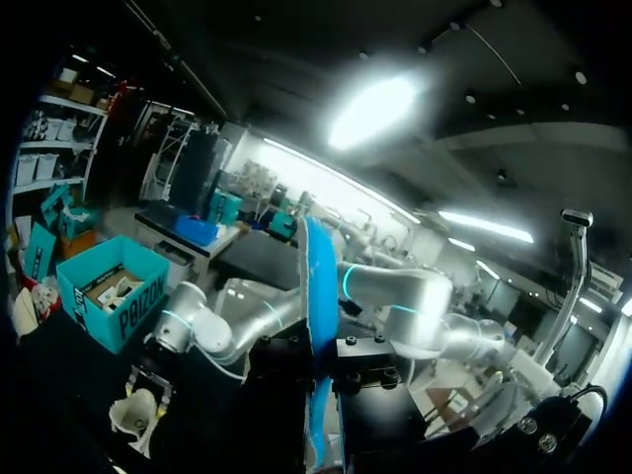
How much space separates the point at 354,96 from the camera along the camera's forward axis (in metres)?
2.612

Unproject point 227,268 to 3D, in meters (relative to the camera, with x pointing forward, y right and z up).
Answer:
(1.291, -0.631, -0.164)

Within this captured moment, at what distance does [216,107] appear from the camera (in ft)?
13.011

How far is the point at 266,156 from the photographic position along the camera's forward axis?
209.33 inches

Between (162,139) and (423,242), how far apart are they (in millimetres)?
7215

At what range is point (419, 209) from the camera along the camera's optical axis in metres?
5.577

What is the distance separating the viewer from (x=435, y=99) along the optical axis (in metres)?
1.812

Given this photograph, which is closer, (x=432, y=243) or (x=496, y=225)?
(x=496, y=225)

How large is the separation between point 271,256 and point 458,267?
19.246 feet

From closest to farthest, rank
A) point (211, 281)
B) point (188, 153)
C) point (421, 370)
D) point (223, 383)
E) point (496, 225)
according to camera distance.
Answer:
point (223, 383)
point (211, 281)
point (188, 153)
point (421, 370)
point (496, 225)

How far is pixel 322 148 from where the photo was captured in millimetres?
5385

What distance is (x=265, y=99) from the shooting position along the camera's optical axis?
386.1cm

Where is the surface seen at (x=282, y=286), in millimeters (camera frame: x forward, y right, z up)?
(1387, -266, -295)

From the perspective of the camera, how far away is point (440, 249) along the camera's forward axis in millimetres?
5667

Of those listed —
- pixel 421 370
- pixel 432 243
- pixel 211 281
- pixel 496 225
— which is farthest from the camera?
pixel 432 243

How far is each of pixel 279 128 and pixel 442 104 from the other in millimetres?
4492

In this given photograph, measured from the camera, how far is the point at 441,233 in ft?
18.232

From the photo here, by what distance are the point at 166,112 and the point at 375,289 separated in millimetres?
5309

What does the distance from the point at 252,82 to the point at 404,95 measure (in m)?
3.316

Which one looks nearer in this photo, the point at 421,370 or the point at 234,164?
the point at 421,370

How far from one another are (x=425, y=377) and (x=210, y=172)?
330.2 cm

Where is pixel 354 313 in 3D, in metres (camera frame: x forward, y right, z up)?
(2.372, 0.381, -0.833)

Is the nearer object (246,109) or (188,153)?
(188,153)
